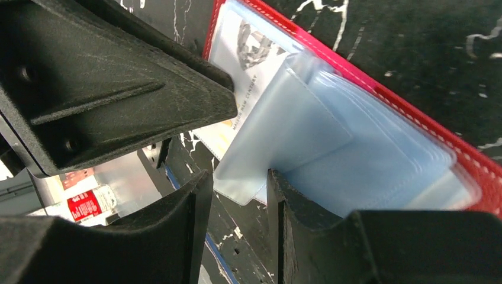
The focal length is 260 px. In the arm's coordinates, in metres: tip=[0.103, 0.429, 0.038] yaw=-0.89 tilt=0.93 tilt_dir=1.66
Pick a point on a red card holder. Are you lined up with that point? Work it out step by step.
Red card holder: at (483, 170)
Going straight down, the gripper lands at: (242, 172)
Offset right in the picture ≈ 0.099 m
Offset up in the picture ≈ 0.035 m
Picture right, in the arm's axes = (cos(yaw), sin(yaw)) = (cos(-0.89), sin(-0.89)) = (0.629, -0.777)
Picture up, in the arm's axes = (-sin(yaw), cos(yaw)) = (0.777, 0.629)
Move = offset right × picture right + offset up × picture up = 0.099 × (0.629, -0.777) + 0.035 × (0.777, 0.629) = (0.089, -0.055) m
Goal = tip + move = (0.103, 0.429) + (0.089, -0.055) = (0.192, 0.374) m
Length of the move = √(0.089² + (-0.055)²) = 0.105 m
Lined up (within 0.02 m)? 0.105 ≥ 0.02, so no
